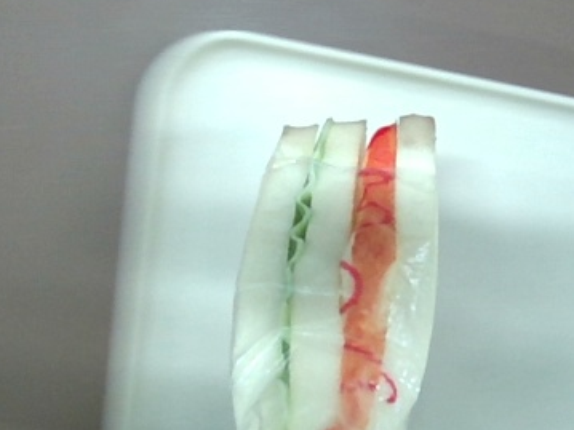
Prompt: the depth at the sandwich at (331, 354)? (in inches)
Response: 4.9

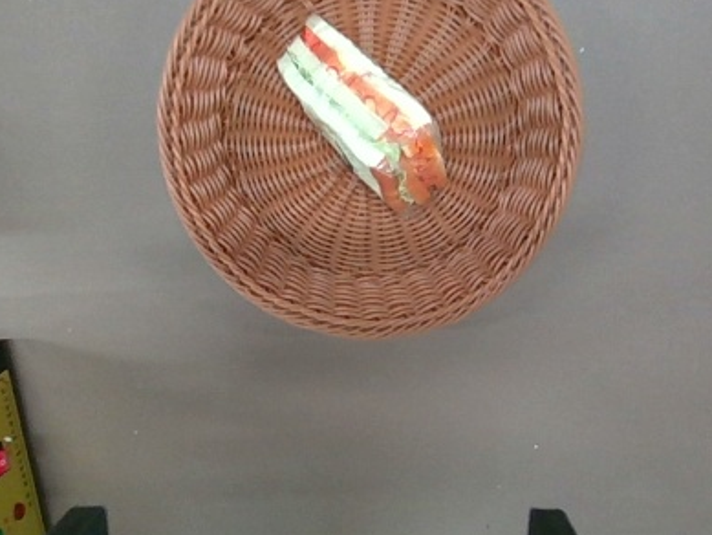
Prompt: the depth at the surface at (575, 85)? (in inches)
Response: 18.9

